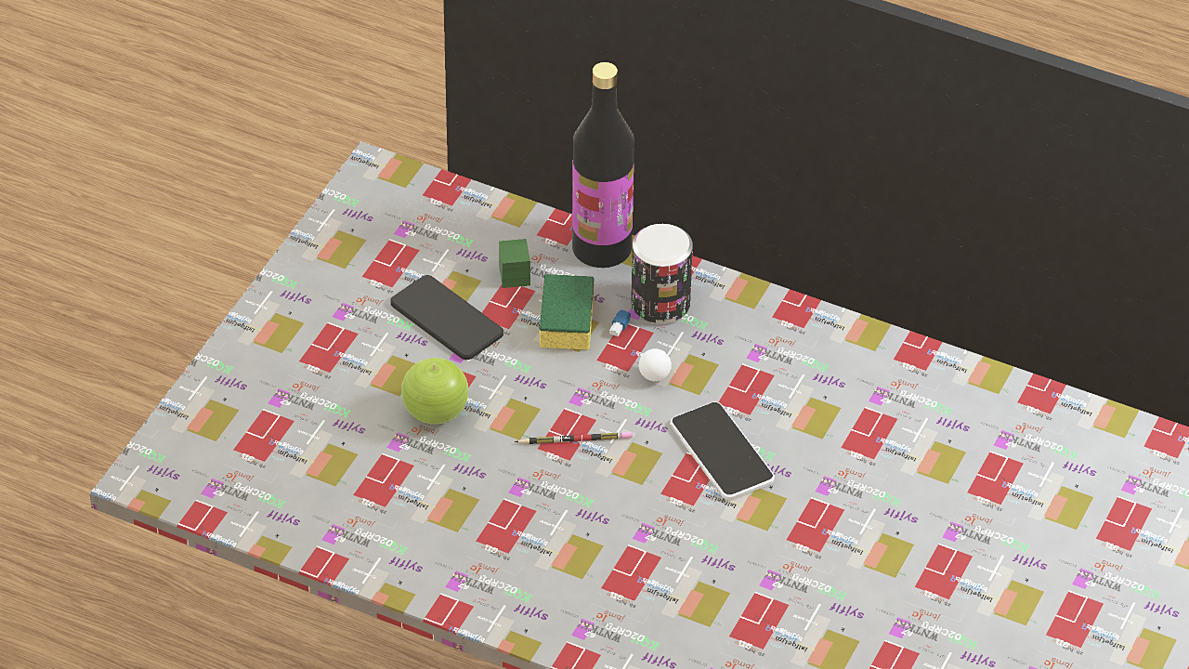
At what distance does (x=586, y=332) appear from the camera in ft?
15.500

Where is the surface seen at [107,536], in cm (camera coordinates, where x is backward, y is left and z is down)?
(-554.6, 70.4, 29.2)

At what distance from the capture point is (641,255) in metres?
4.711

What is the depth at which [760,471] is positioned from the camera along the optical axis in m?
4.601

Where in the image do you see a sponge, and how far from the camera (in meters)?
(567, 311), 4.744 meters

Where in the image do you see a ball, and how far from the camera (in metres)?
(655,364), 4.685 metres

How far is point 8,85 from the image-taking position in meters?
6.212

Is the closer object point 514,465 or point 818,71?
point 514,465

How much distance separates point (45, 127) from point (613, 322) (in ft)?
5.487

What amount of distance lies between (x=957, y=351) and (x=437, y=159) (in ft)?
5.076

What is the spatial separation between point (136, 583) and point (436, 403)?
102.8 cm

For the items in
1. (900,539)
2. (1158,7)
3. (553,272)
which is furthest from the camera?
(1158,7)

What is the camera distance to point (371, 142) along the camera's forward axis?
612.6cm

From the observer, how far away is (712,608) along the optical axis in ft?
14.644

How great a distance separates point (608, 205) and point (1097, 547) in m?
0.747

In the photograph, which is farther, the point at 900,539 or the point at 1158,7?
the point at 1158,7

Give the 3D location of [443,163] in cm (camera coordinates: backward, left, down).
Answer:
(-609.3, 24.0, -27.1)

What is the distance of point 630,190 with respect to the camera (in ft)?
15.678

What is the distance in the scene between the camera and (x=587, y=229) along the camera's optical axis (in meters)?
4.808
